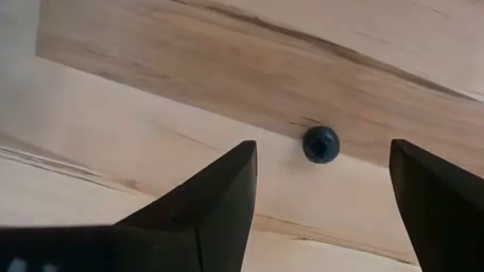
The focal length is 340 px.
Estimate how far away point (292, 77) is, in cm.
13.6
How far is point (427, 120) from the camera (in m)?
0.150
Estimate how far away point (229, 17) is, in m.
0.124
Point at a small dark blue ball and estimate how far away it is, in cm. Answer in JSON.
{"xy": [321, 146], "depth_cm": 14.3}
